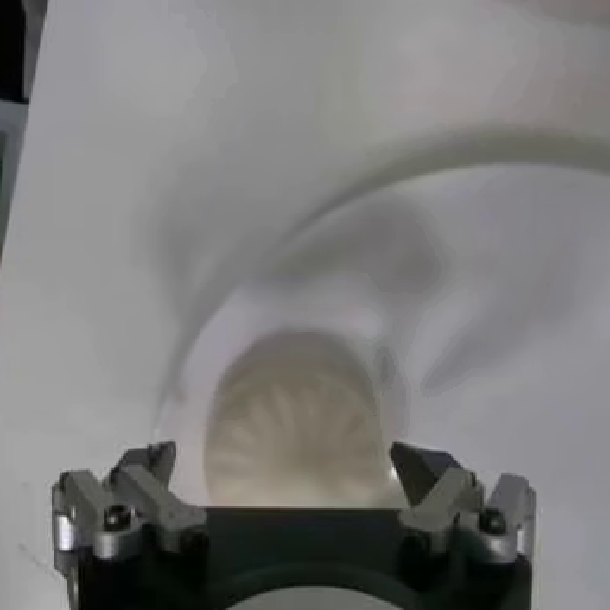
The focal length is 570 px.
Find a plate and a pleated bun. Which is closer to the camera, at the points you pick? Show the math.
Plate: pixel (598, 348), depth ≈ 24.7 cm
Pleated bun: pixel (296, 415), depth ≈ 22.2 cm
Compare the depths: 22.2 < 24.7
Answer: pleated bun
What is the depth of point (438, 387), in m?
0.255
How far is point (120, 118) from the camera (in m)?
0.283
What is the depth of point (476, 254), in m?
0.245
